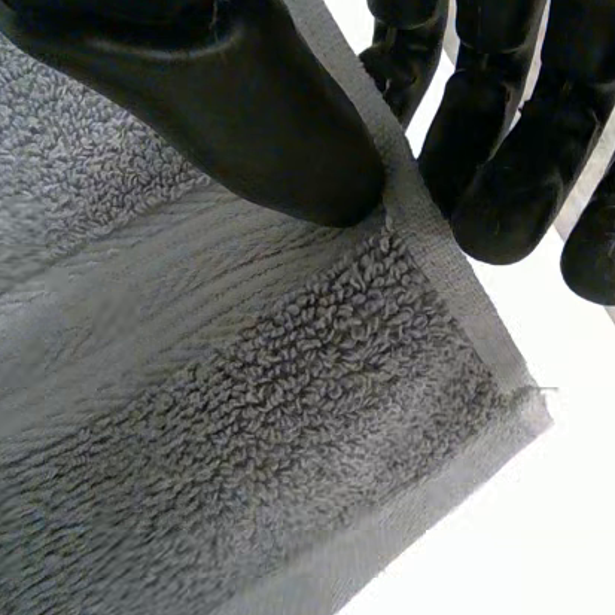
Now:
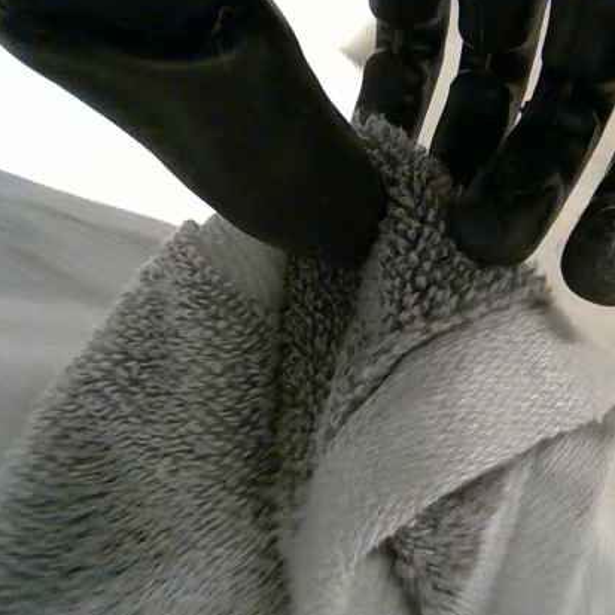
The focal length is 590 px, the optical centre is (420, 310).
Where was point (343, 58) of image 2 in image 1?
out of view
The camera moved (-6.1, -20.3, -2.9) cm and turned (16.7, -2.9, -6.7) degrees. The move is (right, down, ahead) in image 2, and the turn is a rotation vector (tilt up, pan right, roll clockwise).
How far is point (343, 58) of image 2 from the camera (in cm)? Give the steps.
Match in image 1: out of view, so can't triangulate
Estimated depth ≈ 85.0 cm
